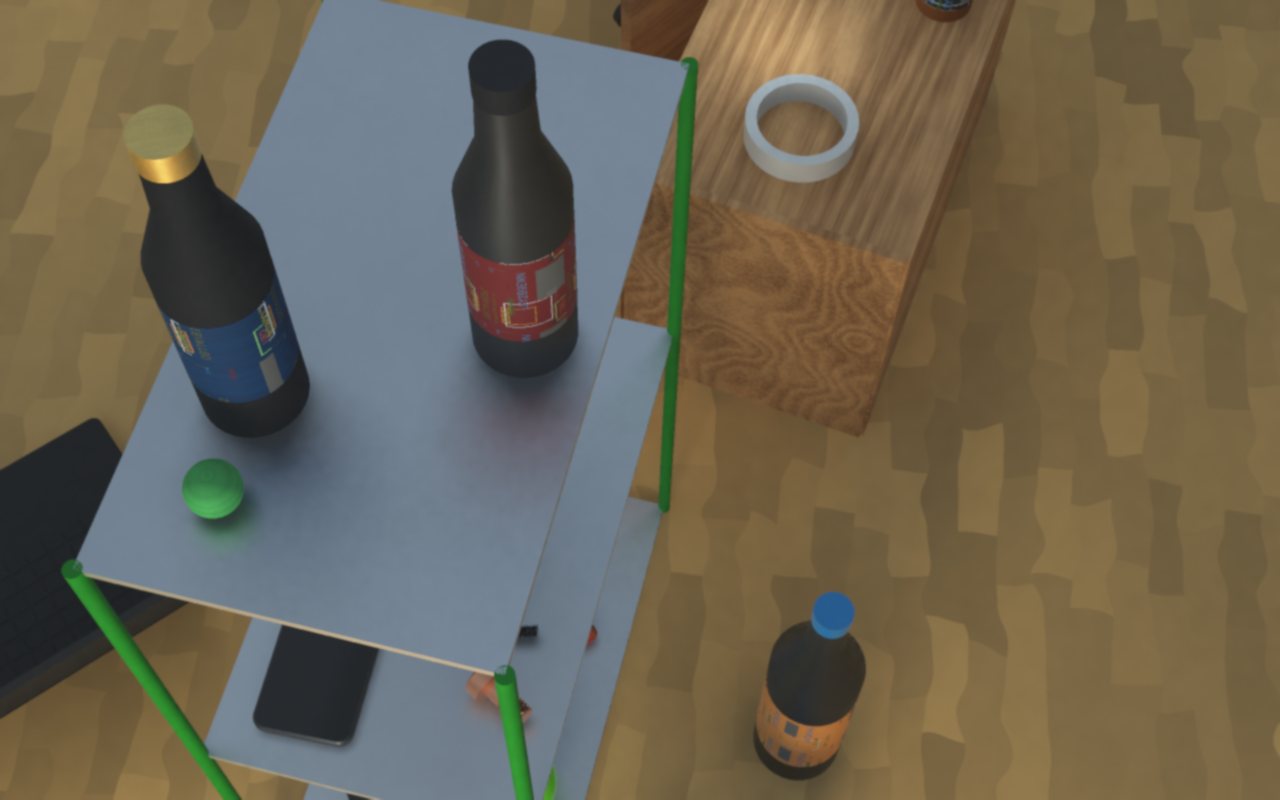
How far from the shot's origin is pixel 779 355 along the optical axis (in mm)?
1600

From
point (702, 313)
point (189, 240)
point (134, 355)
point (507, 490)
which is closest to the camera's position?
point (189, 240)

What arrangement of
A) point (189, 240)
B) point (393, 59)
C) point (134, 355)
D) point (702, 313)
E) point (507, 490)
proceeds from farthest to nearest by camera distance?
point (134, 355)
point (702, 313)
point (393, 59)
point (507, 490)
point (189, 240)

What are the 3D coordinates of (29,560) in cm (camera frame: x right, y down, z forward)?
(-55.9, 14.7, 158.9)

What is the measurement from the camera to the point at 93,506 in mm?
1616

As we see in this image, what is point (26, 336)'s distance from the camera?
171.7 centimetres

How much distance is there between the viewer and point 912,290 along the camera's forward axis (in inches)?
65.11

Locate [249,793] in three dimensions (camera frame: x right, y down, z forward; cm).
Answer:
(-33.8, 34.0, 150.0)

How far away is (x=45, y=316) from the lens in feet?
5.669

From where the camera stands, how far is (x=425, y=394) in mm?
957

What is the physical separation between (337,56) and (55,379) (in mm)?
757

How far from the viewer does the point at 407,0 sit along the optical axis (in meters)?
1.930

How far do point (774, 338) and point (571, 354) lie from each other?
629mm

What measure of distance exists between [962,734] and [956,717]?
0.053ft

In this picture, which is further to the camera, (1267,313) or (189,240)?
(1267,313)

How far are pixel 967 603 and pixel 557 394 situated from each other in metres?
0.748

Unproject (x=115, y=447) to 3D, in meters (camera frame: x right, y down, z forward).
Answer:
(-0.497, 0.045, 1.646)

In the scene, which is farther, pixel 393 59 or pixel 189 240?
pixel 393 59

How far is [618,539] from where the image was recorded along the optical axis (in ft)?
5.293

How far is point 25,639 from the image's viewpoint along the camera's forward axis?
155.1 cm

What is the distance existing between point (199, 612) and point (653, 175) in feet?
2.491

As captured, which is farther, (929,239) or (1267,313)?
(1267,313)

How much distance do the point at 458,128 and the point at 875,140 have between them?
52.4 cm
